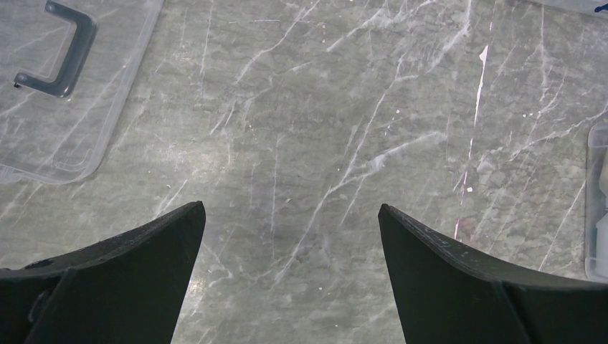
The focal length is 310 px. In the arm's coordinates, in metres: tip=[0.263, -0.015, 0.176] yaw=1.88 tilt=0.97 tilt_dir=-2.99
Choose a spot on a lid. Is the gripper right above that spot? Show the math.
Lid: pixel (74, 41)
Going straight down, the gripper lands at: (259, 201)
Offset right in the picture ≈ -0.170 m
Offset up in the picture ≈ 0.144 m
Picture right, in the arm's axes = (cos(yaw), sin(yaw)) = (cos(1.88), sin(1.88)) = (-0.304, 0.953)
Picture up, in the arm's axes = (-sin(yaw), cos(yaw)) = (-0.953, -0.304)
Move = offset right · picture right + offset up · picture up = -0.170 · (-0.304, 0.953) + 0.144 · (-0.953, -0.304) = (-0.086, -0.206) m
Target = tip + move = (0.263, -0.015) + (-0.086, -0.206) = (0.177, -0.221) m
Distance to move = √((-0.086)² + (-0.206)²) = 0.223 m
Lined up (within 0.02 m)? 0.223 ≥ 0.02, so no
